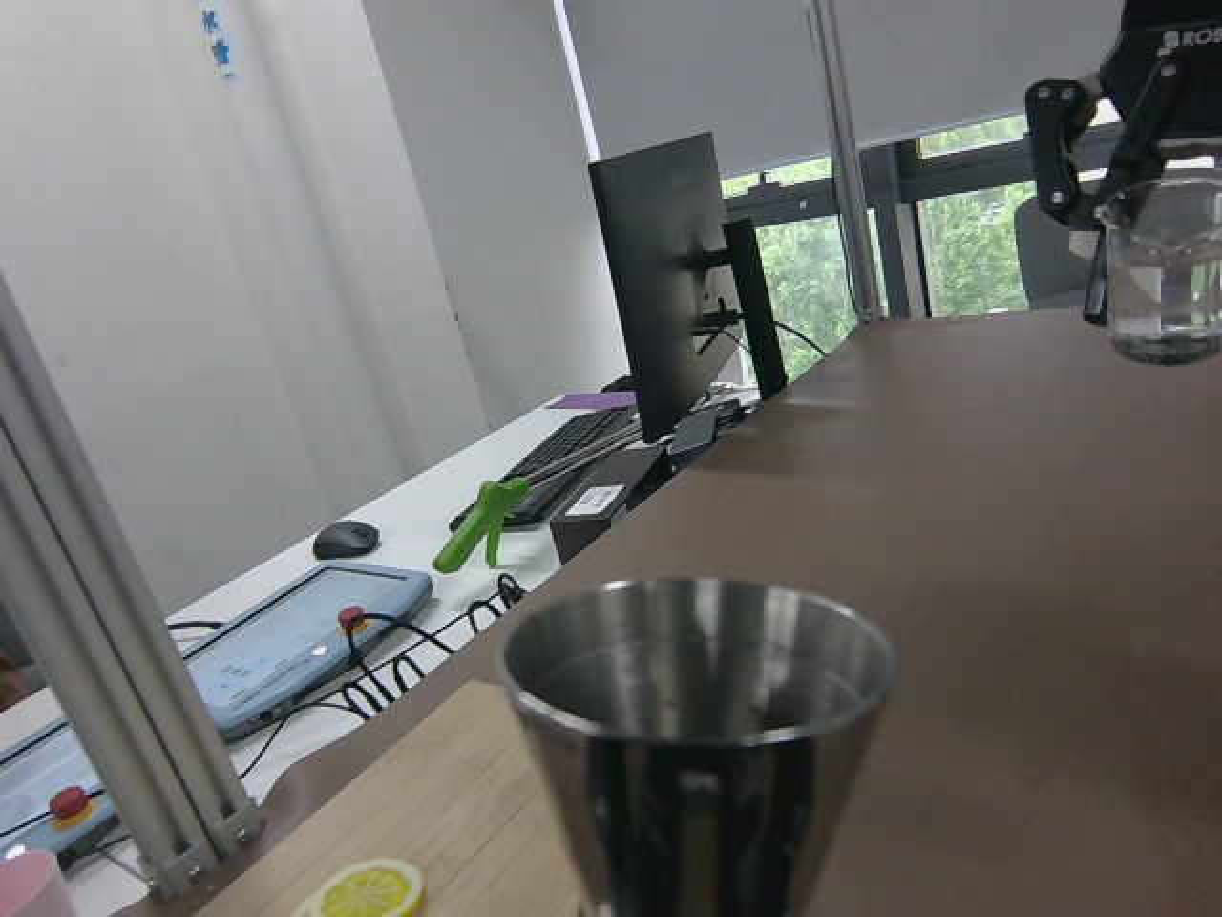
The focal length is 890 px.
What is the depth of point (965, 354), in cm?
115.8
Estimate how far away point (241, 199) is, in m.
2.577
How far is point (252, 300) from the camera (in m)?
2.719
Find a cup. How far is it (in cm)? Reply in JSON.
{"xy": [676, 807], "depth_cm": 20.2}
